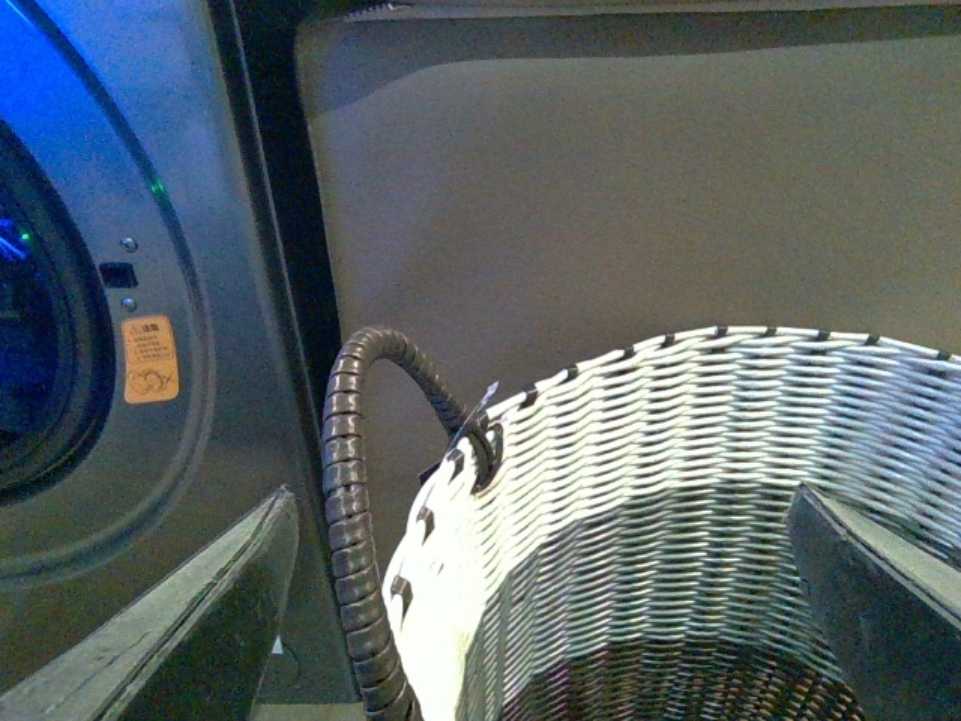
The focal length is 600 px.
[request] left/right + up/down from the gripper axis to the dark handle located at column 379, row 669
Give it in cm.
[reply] 3.4 cm to the left, 7.1 cm down
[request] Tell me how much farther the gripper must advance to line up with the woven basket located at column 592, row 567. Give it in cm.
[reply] 20.9 cm
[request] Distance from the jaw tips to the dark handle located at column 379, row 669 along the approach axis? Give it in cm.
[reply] 1.6 cm
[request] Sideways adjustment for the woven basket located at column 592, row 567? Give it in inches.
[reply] 2.7 in to the right
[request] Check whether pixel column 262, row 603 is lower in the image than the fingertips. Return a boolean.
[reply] true
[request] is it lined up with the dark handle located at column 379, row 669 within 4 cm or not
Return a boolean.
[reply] false
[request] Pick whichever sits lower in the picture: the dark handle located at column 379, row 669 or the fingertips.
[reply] the dark handle located at column 379, row 669
